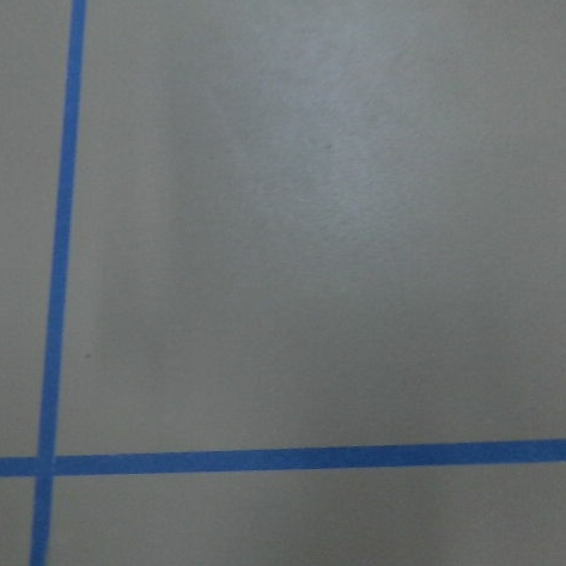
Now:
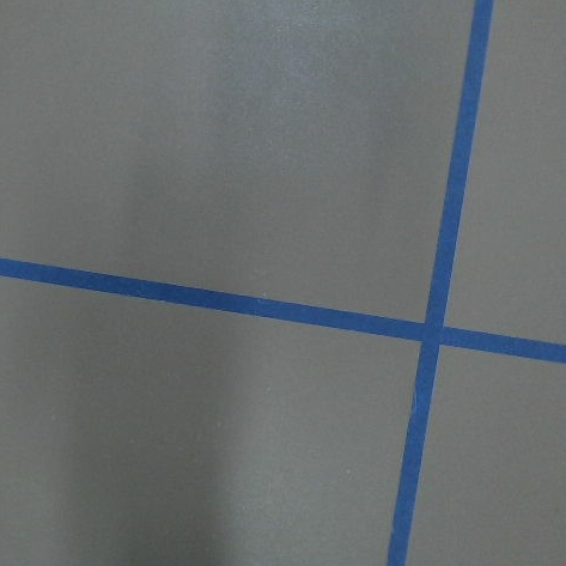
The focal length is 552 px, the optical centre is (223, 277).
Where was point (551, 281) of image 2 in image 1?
out of view
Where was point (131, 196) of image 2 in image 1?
[516, 342]
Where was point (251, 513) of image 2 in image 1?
out of view
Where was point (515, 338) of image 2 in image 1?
out of view
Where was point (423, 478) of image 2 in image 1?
out of view
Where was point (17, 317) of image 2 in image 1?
[420, 515]
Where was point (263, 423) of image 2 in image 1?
out of view
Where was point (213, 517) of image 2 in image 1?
out of view
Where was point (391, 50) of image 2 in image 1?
out of view
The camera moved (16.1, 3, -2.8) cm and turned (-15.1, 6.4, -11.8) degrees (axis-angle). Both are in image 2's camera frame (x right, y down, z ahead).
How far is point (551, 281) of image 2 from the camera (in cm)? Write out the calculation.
Same point in image 1: out of view, so can't triangulate
Estimated depth ≈ 30.0 cm
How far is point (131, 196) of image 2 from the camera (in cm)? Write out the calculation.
Same point in image 1: (516, 342)
Lens distortion: small
With the camera's turn undone = (516, 342) rotated by (15.1, -6.4, 11.8) degrees = (435, 246)
Parallax in x = 435 − 131 = 304 px
Pixels from centre = 435 − 223 = 212 px
Depth = (focal length × move right − pixels from centre × move ahead) ÷ parallax = (552 × 16.1 − 212 × (-2.8)) ÷ 304 = (8887.2 − (-593.6)) ÷ 304 = 9480.8 ÷ 304 = 31.2 cm
